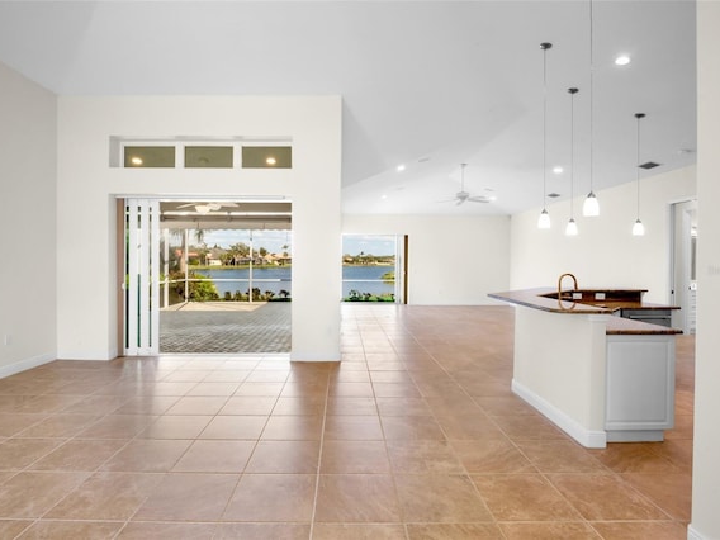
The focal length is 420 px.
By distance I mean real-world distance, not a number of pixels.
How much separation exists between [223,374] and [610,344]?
379cm

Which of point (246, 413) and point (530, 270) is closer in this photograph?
point (246, 413)

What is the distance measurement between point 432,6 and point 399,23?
349 mm

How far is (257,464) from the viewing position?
260cm

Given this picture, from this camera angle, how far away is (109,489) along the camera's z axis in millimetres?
2274

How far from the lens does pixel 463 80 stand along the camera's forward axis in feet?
17.0

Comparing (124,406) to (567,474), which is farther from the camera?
(124,406)

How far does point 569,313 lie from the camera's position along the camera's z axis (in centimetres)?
307

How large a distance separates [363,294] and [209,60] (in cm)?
1004

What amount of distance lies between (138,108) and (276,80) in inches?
73.8

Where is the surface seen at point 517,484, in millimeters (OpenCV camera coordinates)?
(900, 1228, 2424)

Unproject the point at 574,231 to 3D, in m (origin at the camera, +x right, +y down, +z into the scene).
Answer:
(2.97, -0.54, 5.90)

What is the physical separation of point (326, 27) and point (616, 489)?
439cm

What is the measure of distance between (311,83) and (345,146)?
1965 millimetres

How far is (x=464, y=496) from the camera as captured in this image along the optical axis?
229cm

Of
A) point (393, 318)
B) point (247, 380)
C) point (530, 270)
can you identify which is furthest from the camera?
point (530, 270)

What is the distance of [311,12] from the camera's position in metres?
3.93

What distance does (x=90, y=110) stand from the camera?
5188mm

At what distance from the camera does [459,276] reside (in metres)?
13.1

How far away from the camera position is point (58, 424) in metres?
3.21

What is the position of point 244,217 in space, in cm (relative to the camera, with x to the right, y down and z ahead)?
(-342, -155, 1222)

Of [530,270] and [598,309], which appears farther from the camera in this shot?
[530,270]

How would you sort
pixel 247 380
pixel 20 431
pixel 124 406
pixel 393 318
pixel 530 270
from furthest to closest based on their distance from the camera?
pixel 530 270 → pixel 393 318 → pixel 247 380 → pixel 124 406 → pixel 20 431
